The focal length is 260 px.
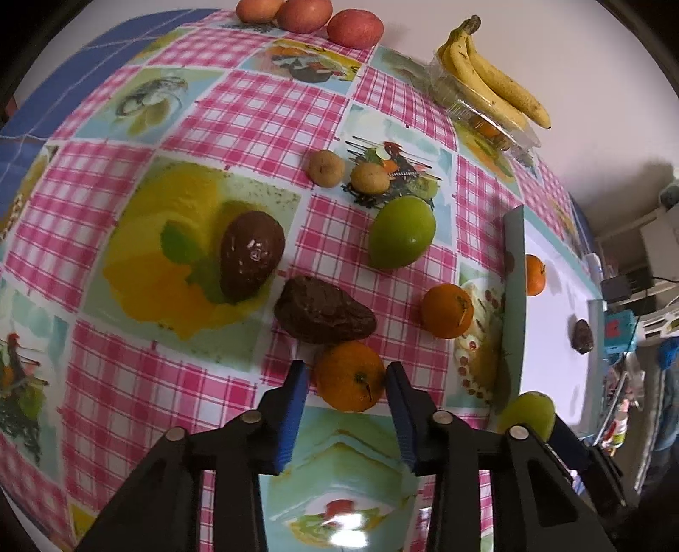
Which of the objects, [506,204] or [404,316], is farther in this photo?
[506,204]

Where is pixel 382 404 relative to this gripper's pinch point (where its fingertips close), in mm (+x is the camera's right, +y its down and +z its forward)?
(24, 29, 19)

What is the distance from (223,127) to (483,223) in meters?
0.246

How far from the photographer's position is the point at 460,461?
0.181 feet

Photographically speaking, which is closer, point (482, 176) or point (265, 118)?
point (265, 118)

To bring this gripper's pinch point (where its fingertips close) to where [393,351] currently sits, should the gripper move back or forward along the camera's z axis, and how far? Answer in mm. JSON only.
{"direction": "forward", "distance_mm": 28}

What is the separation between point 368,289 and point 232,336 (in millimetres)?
85

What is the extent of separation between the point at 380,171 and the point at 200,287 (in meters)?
0.134

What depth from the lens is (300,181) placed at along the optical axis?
0.162m

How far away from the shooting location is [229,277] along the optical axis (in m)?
0.115

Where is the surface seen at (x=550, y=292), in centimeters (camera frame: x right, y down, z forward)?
(25.3, -0.8, 24.6)

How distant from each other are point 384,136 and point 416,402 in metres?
0.216

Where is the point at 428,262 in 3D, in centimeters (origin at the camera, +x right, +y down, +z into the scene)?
(6.3, -2.7, 18.5)

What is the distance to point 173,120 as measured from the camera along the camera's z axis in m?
0.136

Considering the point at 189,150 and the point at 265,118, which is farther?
the point at 265,118

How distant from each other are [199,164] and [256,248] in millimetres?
91

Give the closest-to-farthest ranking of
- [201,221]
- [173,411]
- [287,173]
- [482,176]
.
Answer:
1. [173,411]
2. [201,221]
3. [287,173]
4. [482,176]

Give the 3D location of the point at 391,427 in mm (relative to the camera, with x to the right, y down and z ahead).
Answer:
(29, 80, 147)

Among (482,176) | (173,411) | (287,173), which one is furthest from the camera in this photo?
(482,176)

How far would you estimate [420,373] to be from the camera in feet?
0.533

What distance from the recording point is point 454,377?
17.2cm

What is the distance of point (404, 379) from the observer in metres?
0.101

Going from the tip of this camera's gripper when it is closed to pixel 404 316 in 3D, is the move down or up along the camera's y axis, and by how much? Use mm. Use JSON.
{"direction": "up", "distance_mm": 23}

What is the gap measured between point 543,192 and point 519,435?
45.7 centimetres

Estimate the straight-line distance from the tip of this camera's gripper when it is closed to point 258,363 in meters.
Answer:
0.045

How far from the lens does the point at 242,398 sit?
0.400 ft

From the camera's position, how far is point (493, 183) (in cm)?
24.2
